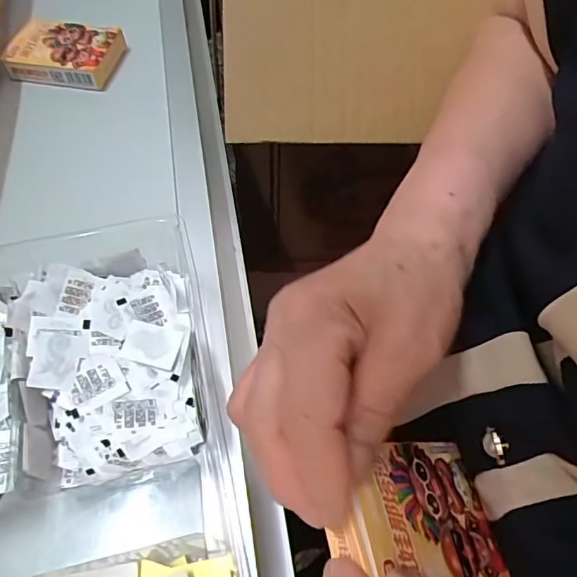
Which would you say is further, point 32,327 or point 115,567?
point 32,327

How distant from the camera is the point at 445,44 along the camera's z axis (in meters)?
0.404

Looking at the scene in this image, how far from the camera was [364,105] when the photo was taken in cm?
40.7

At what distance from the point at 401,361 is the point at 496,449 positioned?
7.9 centimetres

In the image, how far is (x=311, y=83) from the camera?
0.400 metres

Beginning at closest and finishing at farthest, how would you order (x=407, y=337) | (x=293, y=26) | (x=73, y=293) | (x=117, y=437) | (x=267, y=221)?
(x=407, y=337) < (x=117, y=437) < (x=73, y=293) < (x=293, y=26) < (x=267, y=221)

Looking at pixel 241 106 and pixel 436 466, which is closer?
pixel 436 466

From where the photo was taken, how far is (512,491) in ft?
0.749

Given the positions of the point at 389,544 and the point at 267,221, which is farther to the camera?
the point at 267,221

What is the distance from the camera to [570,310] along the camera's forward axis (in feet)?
0.601

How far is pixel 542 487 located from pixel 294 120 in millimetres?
308

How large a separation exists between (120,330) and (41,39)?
31.6 cm

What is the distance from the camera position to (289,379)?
0.610 ft

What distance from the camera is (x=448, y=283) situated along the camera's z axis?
0.201 m

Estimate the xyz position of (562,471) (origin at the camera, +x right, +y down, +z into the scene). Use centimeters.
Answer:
(12.0, 8.1, 22.2)

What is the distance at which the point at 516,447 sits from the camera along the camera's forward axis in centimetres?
23.3

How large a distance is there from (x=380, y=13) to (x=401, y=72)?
0.048 metres

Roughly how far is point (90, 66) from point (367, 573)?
43.7cm

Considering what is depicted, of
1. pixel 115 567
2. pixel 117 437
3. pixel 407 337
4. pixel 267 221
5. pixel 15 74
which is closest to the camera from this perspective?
pixel 407 337

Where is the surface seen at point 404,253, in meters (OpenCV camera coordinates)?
(0.047, -0.014, 0.201)

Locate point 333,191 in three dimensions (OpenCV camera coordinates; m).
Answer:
(0.057, -0.124, 0.634)

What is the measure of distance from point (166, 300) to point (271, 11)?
0.776 ft

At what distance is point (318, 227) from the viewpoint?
0.697 metres
